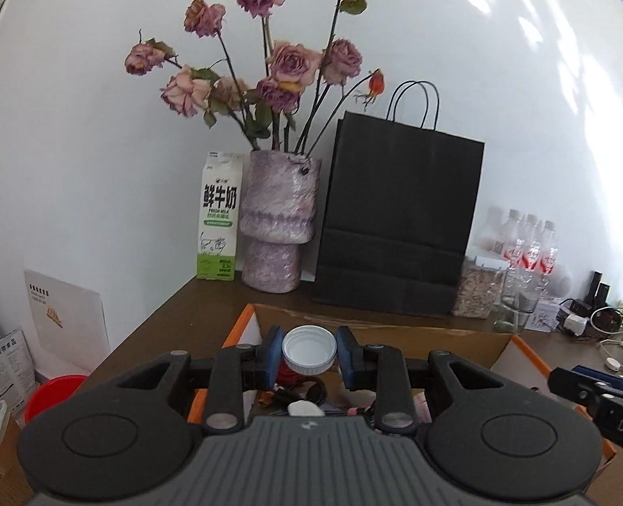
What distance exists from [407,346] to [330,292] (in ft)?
0.706

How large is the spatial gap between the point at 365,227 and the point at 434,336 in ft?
0.758

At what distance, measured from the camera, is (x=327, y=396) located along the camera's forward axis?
28.0 centimetres

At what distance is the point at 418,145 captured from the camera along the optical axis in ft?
1.506

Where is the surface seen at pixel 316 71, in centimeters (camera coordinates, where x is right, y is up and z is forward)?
(0.7, 26.1, 37.5)

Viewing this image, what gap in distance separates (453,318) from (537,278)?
26.8cm

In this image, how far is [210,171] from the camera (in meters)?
0.487

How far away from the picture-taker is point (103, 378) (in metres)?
0.236

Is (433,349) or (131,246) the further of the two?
(131,246)

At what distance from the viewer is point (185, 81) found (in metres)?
0.331

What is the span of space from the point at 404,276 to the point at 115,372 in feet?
1.486

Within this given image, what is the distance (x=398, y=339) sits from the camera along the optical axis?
1.023 feet

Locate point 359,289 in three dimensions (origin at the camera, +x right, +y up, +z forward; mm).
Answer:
(82, -63, 507)

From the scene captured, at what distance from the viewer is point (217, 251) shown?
0.525m

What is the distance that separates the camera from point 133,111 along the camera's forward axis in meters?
0.550

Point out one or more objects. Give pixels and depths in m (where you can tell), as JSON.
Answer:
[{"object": "cardboard box", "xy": [397, 336], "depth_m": 0.311}, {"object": "white cap", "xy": [310, 349]}, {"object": "brown tabletop", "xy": [161, 328], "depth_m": 0.353}]

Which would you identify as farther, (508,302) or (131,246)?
(131,246)

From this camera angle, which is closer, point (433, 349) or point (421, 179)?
point (433, 349)
